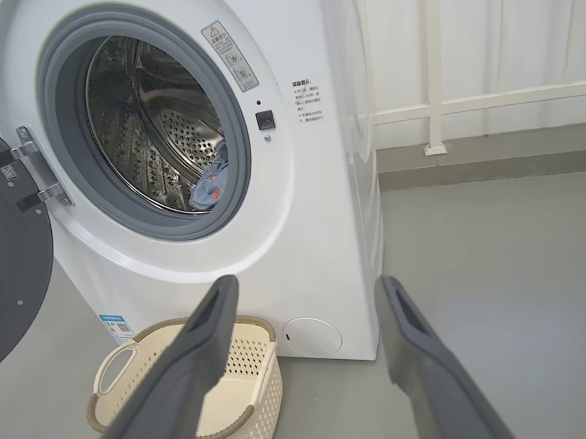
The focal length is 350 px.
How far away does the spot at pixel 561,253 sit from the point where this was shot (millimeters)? 751 mm
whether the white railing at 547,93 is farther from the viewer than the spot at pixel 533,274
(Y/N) Y
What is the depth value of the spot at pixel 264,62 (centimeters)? 39.5 cm
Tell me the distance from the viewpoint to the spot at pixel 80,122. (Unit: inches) 21.4 in
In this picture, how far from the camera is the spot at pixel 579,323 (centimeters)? 58.4 cm
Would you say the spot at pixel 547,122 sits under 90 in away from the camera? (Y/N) Y
